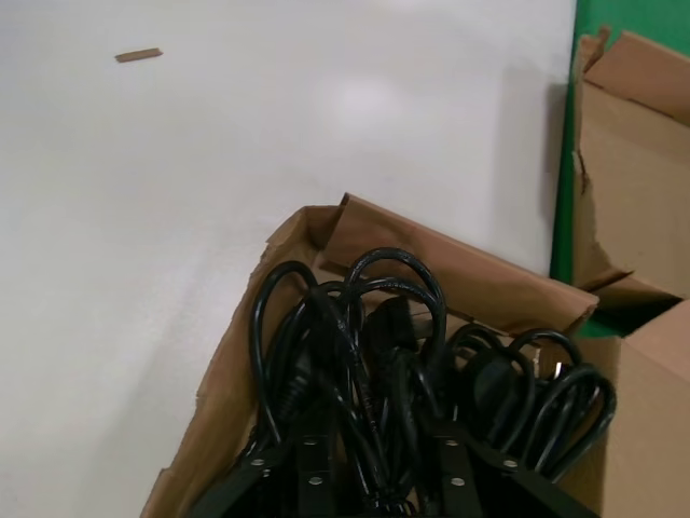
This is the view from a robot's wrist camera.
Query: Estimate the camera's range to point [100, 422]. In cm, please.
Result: 23.1 cm
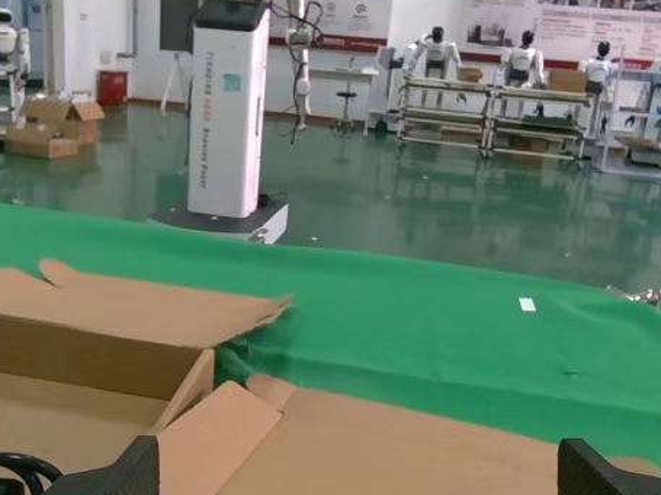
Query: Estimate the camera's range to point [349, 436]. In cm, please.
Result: 44.1 cm
